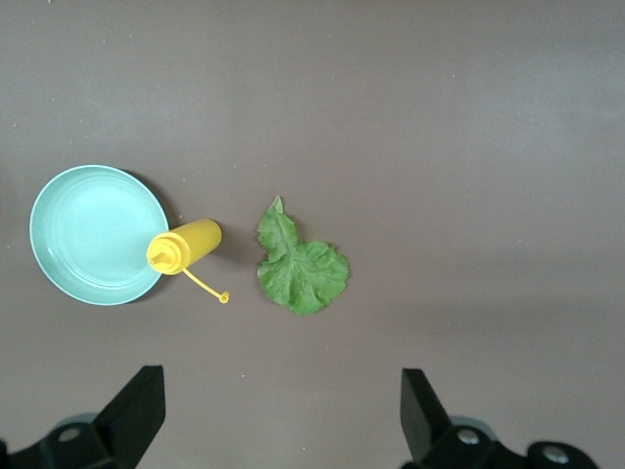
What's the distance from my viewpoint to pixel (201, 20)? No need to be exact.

approx. 53 cm

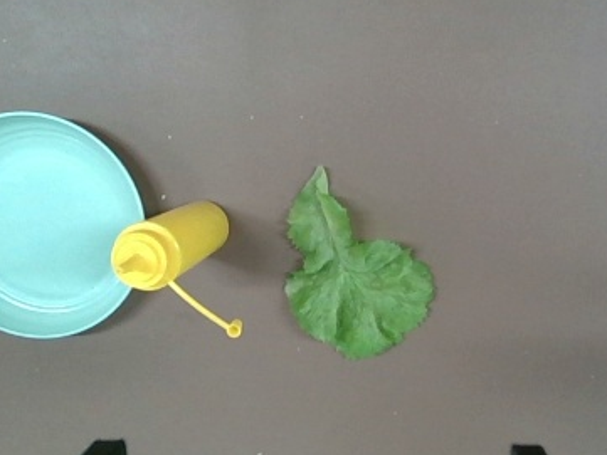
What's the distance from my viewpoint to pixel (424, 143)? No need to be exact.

approx. 55 cm

